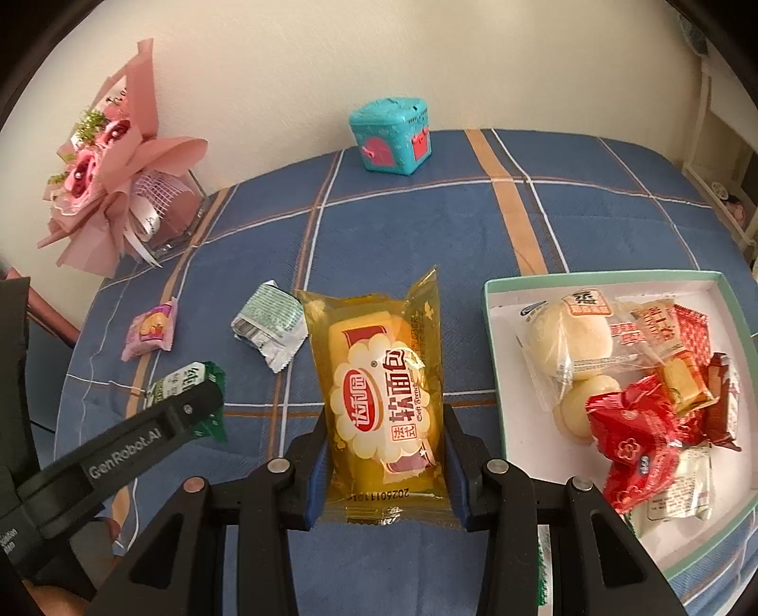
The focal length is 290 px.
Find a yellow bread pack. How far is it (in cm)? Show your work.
Position in the image: (377, 354)
Edges: (326, 407), (441, 392)
Size in the image = sqrt((441 - 326)^2 + (407 - 392)^2) = 116 px
True size: about 4.0 cm
Distance = focal length * true size / size in the image = 290 * 4.0 / 116 = 10.0 cm
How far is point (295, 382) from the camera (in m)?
0.219
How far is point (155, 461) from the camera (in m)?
0.075
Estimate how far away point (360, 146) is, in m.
0.308
